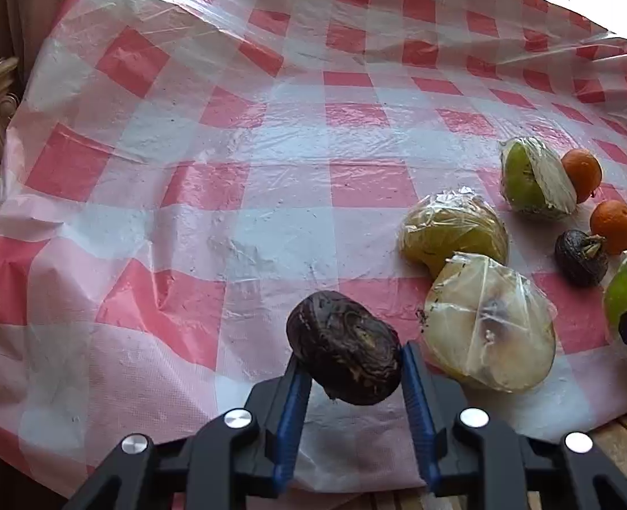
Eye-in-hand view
Which is closest to the camera between the checked tablecloth at 246,165 and pixel 523,337?
Answer:
Pixel 523,337.
From the camera's point of view, is pixel 433,100 more than 20cm away?
Answer:
Yes.
Verify: pixel 339,278 has smaller depth from the camera than pixel 450,1.
Answer:
Yes.
Which sits in front relative to the camera, pixel 272,362 or pixel 469,417?
Answer:
Pixel 469,417.
need distance pixel 272,362 to the checked tablecloth at 246,165
Roughly is fine.
Answer:
16cm.
Guess how far pixel 395,165 is from the lens. Roughly is fine.
Answer:
25cm.
What is the distance between pixel 433,100 and pixel 469,417, measured point to point? Roughly is fine.
Answer:
36cm.
distance from pixel 395,165 to pixel 450,1? Roughly is fine.
Answer:
45cm.
